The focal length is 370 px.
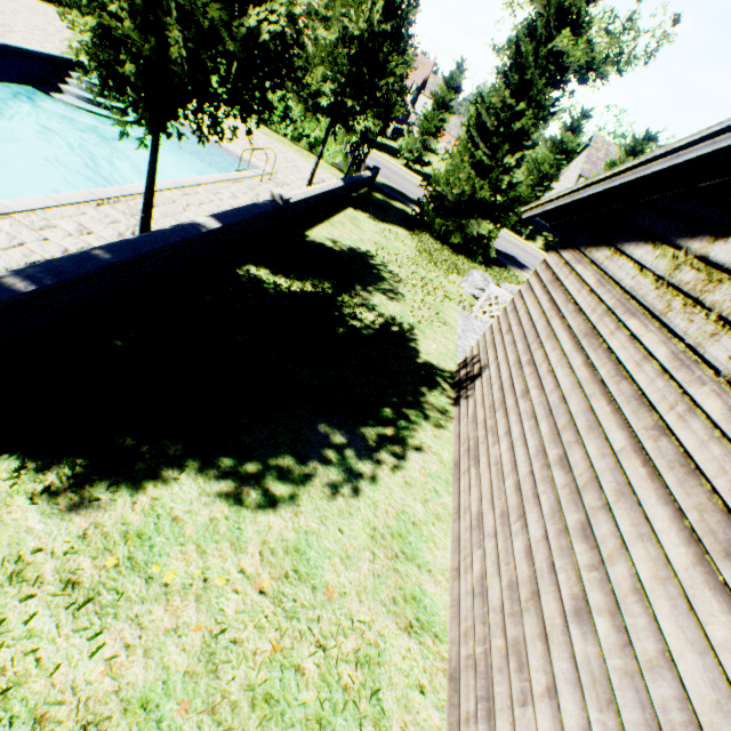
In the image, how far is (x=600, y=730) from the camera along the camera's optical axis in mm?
2244

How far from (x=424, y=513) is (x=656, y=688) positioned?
314 centimetres

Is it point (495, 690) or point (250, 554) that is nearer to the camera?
point (495, 690)

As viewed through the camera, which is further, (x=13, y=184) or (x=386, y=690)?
(x=13, y=184)

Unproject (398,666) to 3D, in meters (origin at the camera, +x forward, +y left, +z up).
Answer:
(3.57, -0.32, -2.94)

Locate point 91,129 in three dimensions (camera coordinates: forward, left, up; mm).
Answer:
(12664, 9478, 8172)

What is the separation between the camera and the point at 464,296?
13461 millimetres

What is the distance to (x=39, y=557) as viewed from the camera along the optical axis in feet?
9.73

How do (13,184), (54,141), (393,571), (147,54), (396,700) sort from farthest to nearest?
1. (54,141)
2. (13,184)
3. (147,54)
4. (393,571)
5. (396,700)

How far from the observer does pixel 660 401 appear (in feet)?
10.0

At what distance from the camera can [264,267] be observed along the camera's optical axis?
8.06m

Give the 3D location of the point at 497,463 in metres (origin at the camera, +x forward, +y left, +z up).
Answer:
(4.88, -1.76, -1.30)

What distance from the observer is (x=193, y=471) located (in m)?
4.07

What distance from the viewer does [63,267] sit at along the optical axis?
4.27 m

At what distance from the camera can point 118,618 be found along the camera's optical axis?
114 inches

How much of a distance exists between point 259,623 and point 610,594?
2.89m

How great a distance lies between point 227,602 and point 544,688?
8.72ft

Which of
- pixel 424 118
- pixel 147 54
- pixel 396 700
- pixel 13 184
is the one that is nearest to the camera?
pixel 396 700

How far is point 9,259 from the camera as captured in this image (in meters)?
5.07

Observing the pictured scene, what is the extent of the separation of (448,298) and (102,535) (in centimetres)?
1114

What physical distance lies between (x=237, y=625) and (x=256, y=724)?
2.27 feet

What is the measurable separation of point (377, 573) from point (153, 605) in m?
2.23
